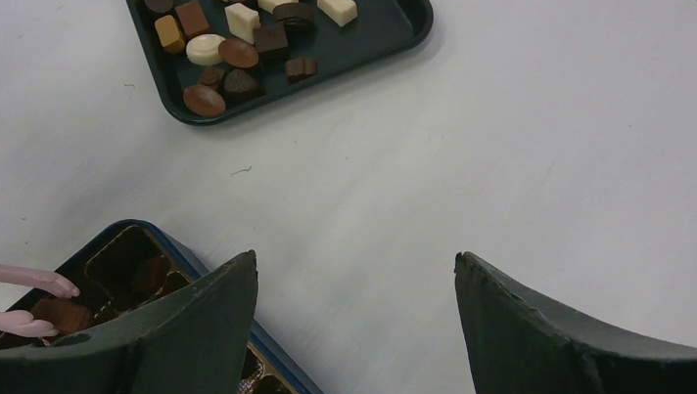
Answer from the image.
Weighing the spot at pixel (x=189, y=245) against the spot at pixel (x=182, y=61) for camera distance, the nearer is the spot at pixel (x=189, y=245).
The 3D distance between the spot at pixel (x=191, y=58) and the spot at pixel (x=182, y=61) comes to 11 millimeters.
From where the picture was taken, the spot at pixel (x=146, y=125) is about 360 millimeters away.
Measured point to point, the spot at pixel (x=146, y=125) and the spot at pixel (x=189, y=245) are 116 millimeters apart.
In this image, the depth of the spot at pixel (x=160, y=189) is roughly 337 millimeters.
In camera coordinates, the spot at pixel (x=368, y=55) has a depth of 357 millimeters.
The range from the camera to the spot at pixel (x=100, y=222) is 328 millimeters.
